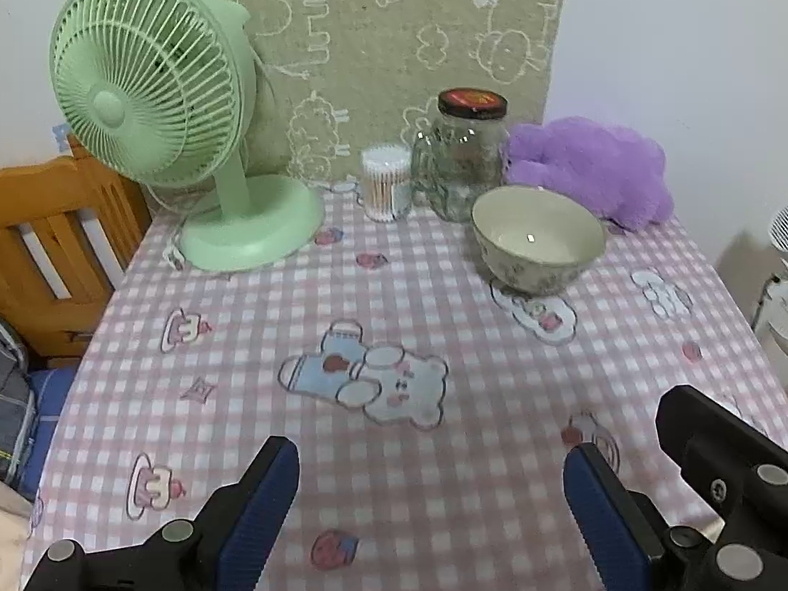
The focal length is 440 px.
Question: Before I do anything, I need to know how wide the cotton swab tub is.
[A] 1 centimeter
[B] 4 centimeters
[C] 2 centimeters
[D] 6 centimeters
Answer: D

Question: Work out whether the purple plush or the pink checked cloth is the more distant one.
[A] the purple plush
[B] the pink checked cloth
Answer: A

Question: how far is the cotton swab tub near column 385, row 183 from the green fan near column 158, row 107 in real life
[A] 13 centimeters
[B] 3 centimeters
[C] 7 centimeters
[D] 25 centimeters
Answer: D

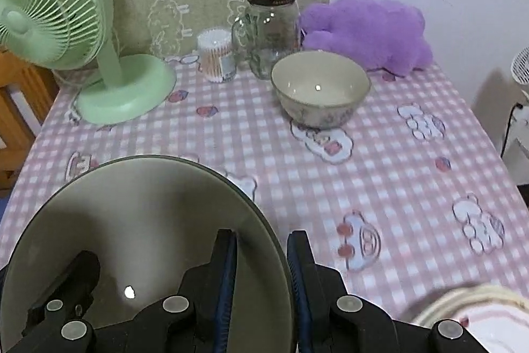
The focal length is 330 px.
Question: Work out whether the pink checked cloth or the green fan is the more distant one.
[A] the green fan
[B] the pink checked cloth
Answer: B

Question: how far is the pink checked cloth near column 370, row 176 from the cotton swab tub near column 215, row 55 in real life
[A] 72 centimeters
[B] 28 centimeters
[C] 45 centimeters
[D] 115 centimeters
Answer: B

